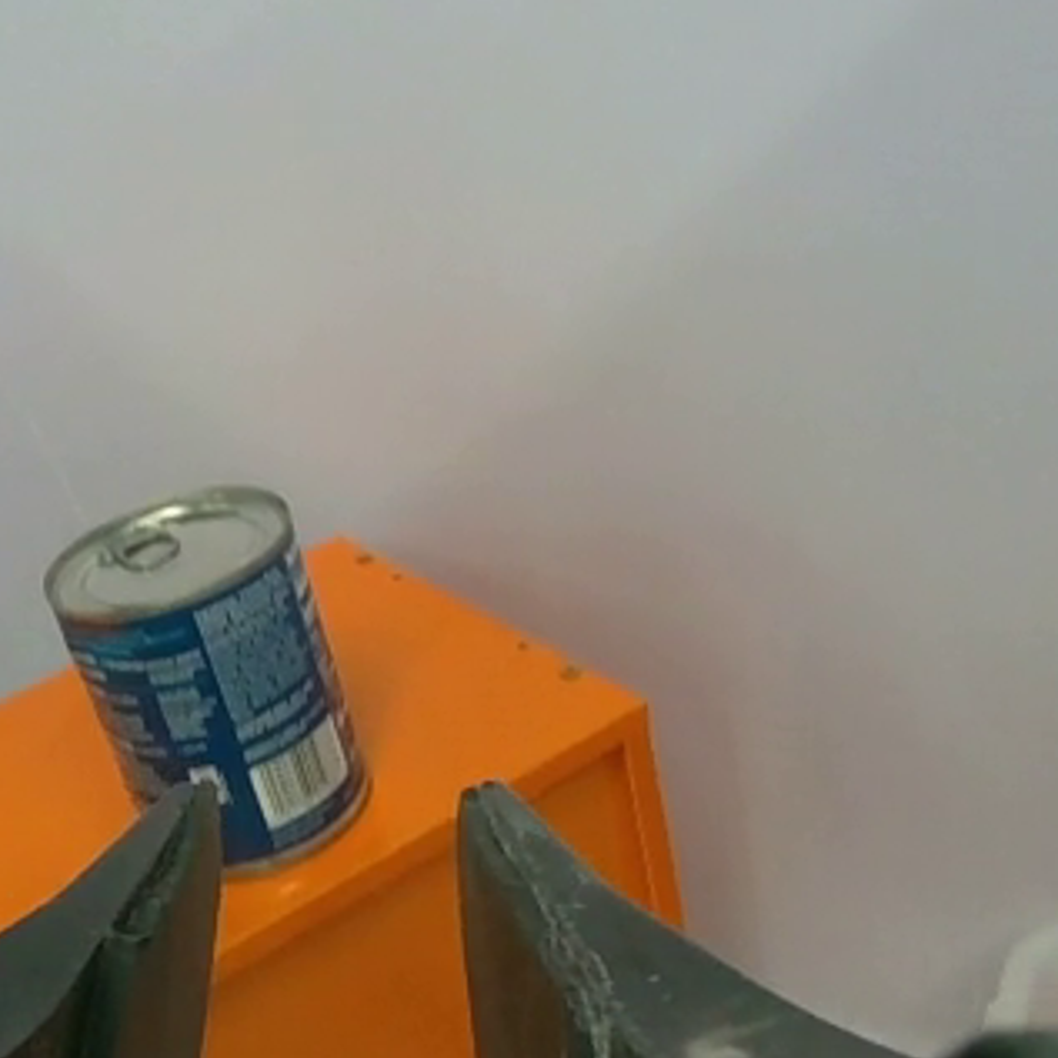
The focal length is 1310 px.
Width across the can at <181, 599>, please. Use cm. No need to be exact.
8 centimeters wide.
